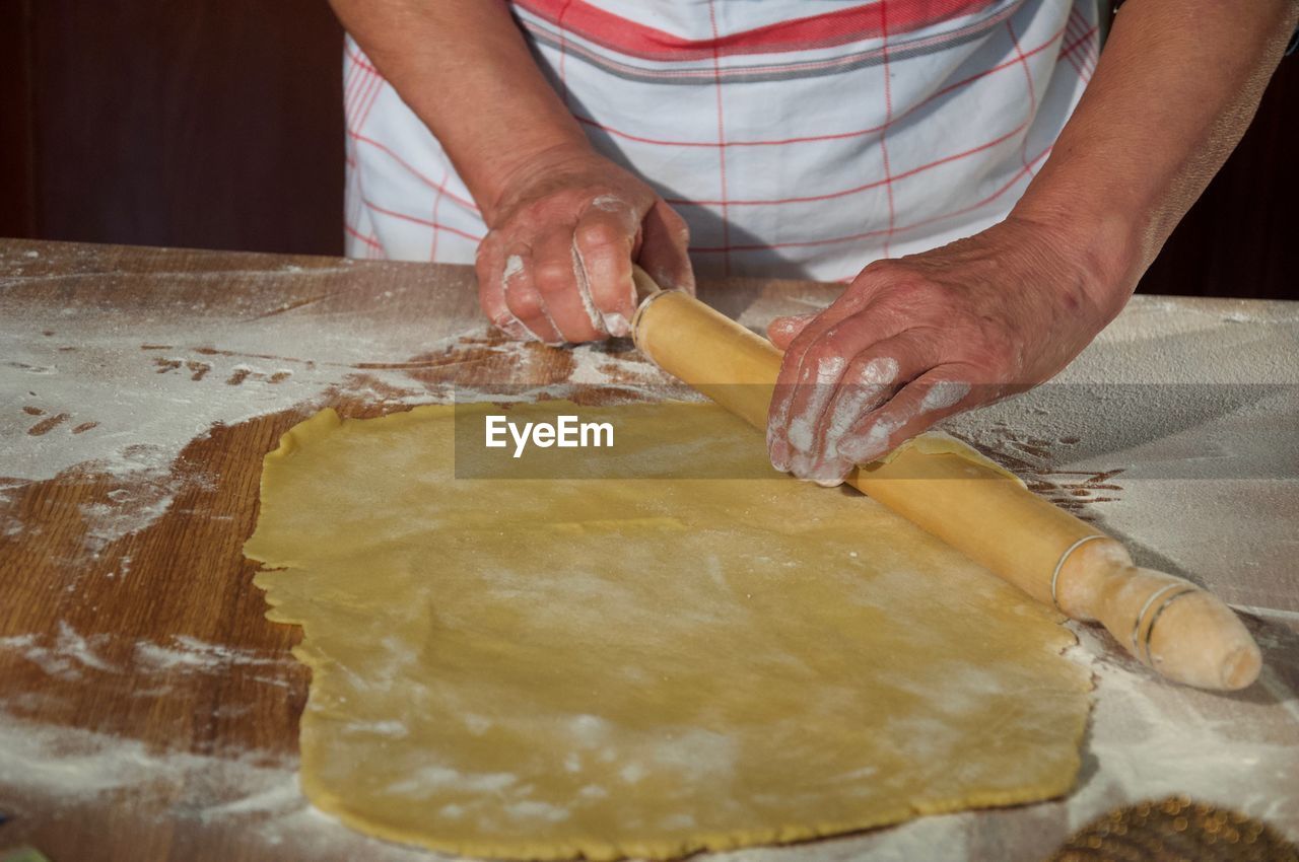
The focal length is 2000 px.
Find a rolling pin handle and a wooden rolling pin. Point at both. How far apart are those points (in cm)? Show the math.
Rolling pin handle: at (1160, 620), depth ≈ 70.2 cm
Wooden rolling pin: at (975, 510), depth ≈ 78.3 cm
Difference in the image plane ≈ 6.2 cm
Depth difference = 78.3 - 70.2 = 8.1 cm
Straight-line distance = √(difference in the image plane² + depth difference²) = √(6.2² + 8.1²) = 10.2 cm
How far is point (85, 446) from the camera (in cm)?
85.6
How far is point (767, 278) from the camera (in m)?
1.127
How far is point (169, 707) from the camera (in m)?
0.688
